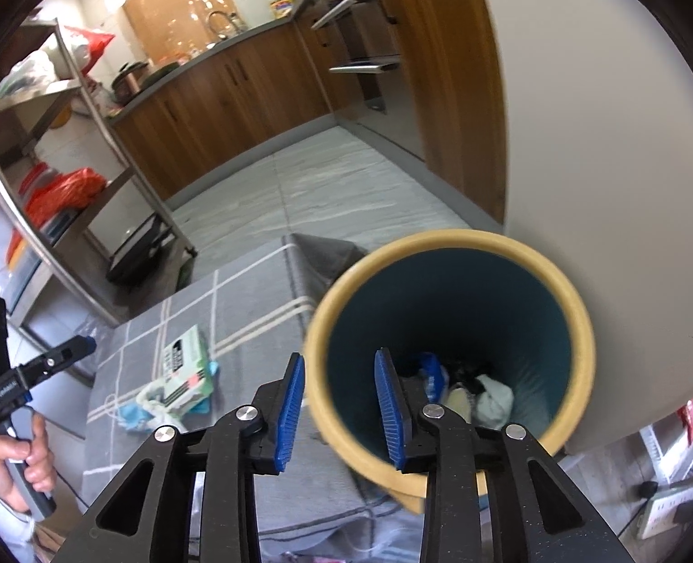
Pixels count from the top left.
(1) Okay, the point at (219,121) versus the point at (421,459): which one's closer to the camera?
Solution: the point at (421,459)
(2) Estimate the distance from the camera to the point at (251,185).
Solution: 128.1 cm
(3) Work out which of the point at (410,152) and the point at (387,361) is closer to the camera.
Solution: the point at (387,361)
